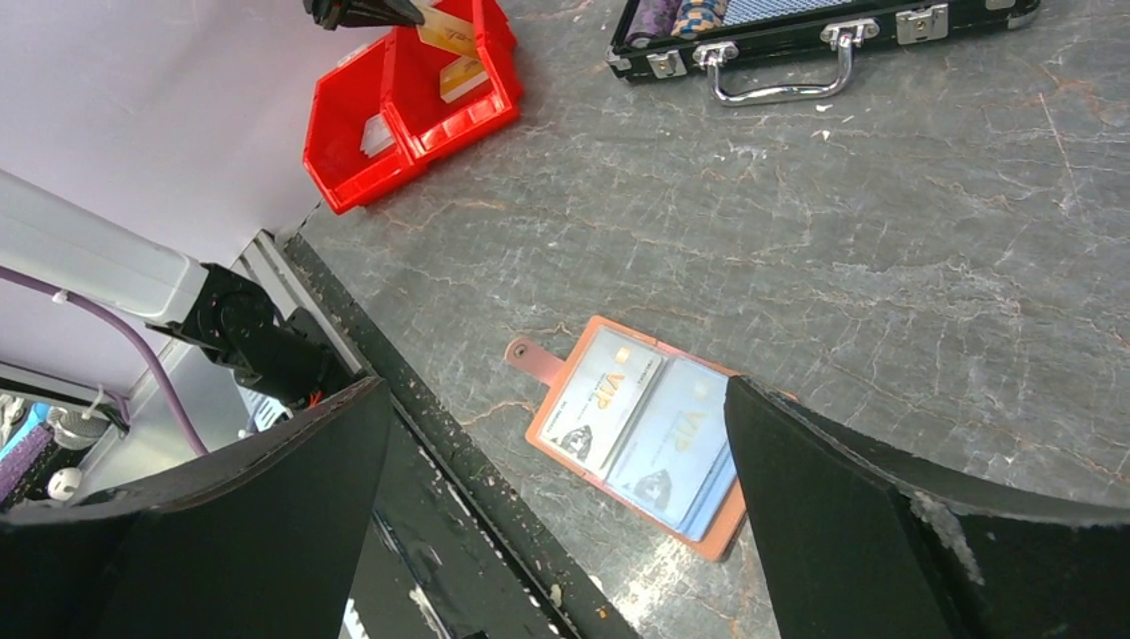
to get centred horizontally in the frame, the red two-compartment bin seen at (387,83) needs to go right.
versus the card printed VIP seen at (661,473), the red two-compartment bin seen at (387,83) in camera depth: farther
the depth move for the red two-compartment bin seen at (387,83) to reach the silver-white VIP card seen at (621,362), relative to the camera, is closer
